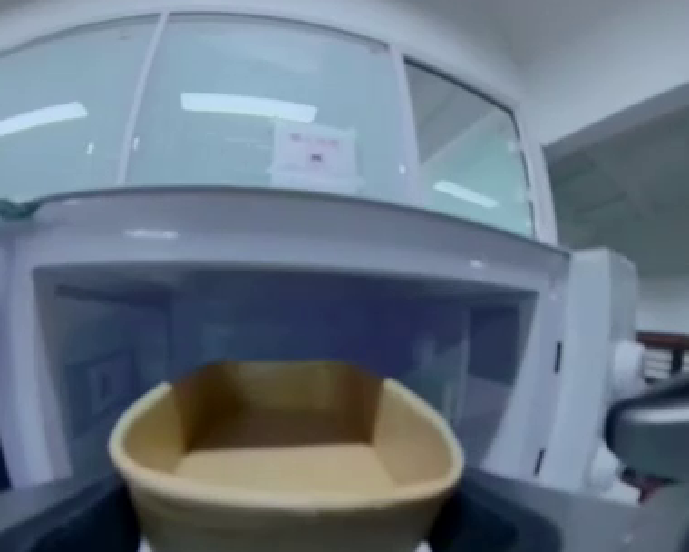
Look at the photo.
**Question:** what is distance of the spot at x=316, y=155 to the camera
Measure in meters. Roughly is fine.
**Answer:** ~1.00 m

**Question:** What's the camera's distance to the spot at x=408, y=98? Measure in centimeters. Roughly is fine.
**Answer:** ~122 cm

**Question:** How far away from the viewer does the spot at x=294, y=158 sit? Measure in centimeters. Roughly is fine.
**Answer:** ~96 cm

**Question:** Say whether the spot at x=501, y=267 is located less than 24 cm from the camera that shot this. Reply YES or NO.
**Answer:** YES

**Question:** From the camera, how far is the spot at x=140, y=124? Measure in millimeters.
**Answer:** ~774 mm

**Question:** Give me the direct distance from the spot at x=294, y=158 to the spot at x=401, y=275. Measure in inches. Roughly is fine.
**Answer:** ~38 in

